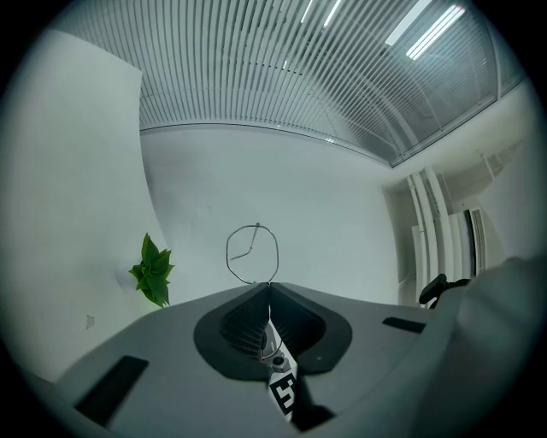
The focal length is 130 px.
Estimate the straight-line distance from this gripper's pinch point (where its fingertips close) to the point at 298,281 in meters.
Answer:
0.625

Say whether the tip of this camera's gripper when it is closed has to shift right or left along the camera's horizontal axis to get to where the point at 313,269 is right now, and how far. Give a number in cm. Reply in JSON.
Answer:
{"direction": "right", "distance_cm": 21.3}

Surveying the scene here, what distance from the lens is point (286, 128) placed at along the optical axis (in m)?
0.513

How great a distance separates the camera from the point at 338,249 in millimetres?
754

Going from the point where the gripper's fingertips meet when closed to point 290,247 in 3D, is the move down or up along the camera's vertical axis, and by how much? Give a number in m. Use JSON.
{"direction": "down", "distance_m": 0.104}

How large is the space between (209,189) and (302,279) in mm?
696

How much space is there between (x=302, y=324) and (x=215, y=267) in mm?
610

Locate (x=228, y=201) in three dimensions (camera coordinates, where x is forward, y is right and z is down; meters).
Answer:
(0.647, -0.237, -0.089)

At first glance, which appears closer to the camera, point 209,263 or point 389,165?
point 209,263

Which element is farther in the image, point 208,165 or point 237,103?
point 208,165

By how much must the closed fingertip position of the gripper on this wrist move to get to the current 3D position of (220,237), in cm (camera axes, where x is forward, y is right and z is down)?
(49.6, -27.1, 4.0)

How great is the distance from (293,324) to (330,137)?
76.7 centimetres

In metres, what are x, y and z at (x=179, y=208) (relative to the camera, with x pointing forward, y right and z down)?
(0.578, -0.486, -0.053)

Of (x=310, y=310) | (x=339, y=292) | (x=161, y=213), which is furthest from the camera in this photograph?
(x=339, y=292)

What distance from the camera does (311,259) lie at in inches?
27.42

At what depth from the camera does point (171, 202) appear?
56.9 cm

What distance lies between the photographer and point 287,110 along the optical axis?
1.494ft

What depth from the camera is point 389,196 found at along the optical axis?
1029 millimetres

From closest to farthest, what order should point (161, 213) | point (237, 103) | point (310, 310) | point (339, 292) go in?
point (310, 310) → point (237, 103) → point (161, 213) → point (339, 292)

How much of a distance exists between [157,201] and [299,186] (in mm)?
812

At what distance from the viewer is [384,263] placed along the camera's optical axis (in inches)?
33.21

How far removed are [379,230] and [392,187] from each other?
55.5 centimetres

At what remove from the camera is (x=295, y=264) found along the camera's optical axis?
66.7 centimetres

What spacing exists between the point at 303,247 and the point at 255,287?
2.104 feet

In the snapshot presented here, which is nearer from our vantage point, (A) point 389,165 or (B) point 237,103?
(B) point 237,103

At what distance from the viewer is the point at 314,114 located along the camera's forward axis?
47.2 cm

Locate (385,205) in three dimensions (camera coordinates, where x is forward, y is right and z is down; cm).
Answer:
(97.9, 102.7, -11.9)
